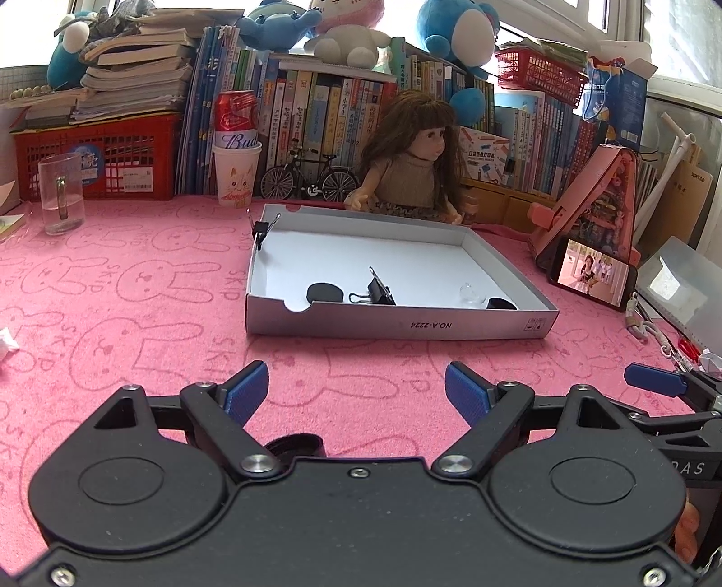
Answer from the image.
Input: Point to the shallow grey box, then give the depth in m.
Output: (406,323), 0.269 metres
Input: Which is nearer to the camera, would you say: point (332,423) or the pink cloth located at (136,316)?
Output: point (332,423)
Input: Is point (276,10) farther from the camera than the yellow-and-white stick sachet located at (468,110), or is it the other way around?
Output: I can't spot any yellow-and-white stick sachet.
Input: 0.4 metres: is the black disc located at (324,292) farther than that from the camera? Return a boolean.
Output: false
